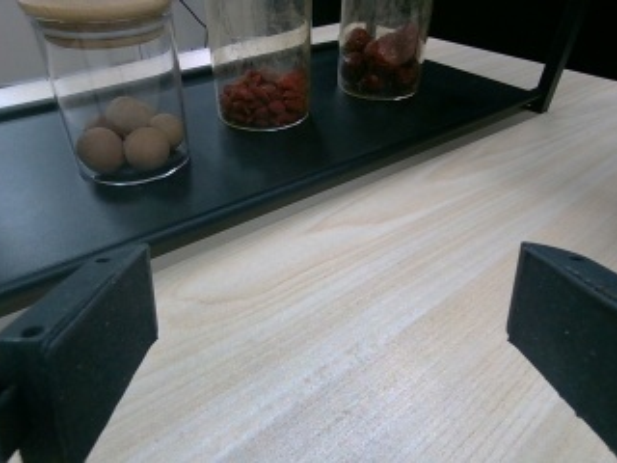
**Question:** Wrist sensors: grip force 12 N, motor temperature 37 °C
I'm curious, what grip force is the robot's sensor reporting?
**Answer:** The sensor is reporting a grip force of 12 N.

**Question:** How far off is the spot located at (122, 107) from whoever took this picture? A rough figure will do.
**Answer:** 8 in

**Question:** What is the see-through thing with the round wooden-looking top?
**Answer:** It is a clear jar with a lid, holding several brown balls.

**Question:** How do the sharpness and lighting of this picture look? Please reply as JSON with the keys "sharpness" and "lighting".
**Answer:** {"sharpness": "slightly soft", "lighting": "adequate indoor light"}

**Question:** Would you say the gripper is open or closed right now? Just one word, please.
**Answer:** Open

